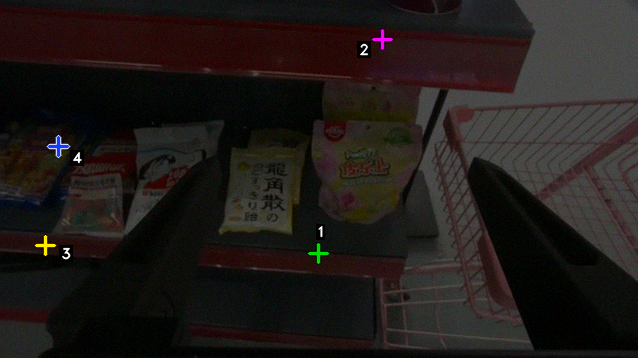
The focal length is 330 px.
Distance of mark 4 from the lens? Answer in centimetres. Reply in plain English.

Depth: 66.4 cm.

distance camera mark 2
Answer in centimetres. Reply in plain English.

24.1 cm, roughly.

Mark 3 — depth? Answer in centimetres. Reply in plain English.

Somewhere near 59.7 cm.

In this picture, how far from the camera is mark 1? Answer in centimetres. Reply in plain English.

56.9 cm, roughly.

